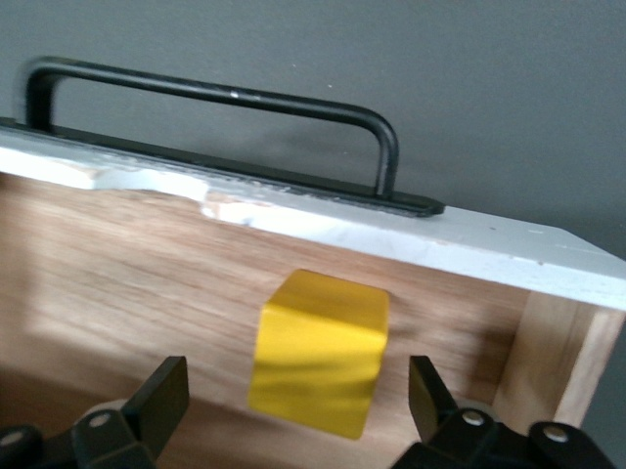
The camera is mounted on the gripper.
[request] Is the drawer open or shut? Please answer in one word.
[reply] Open
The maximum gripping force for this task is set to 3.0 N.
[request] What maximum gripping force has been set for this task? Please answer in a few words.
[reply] 3.0 N
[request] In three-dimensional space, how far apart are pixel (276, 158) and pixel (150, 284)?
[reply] It's about 14.0 centimetres.
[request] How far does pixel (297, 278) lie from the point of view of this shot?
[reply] Maybe 18.0 centimetres.
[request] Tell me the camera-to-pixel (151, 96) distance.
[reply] 30.3 centimetres.
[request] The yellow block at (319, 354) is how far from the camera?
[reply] Depth: 14.9 centimetres.
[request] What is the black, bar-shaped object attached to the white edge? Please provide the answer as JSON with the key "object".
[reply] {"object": "handle"}
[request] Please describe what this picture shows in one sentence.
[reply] A yellow block sits inside an open wooden drawer with a white front edge and a black handle, with the two dark fingers of a gripper visible at the bottom of the view.
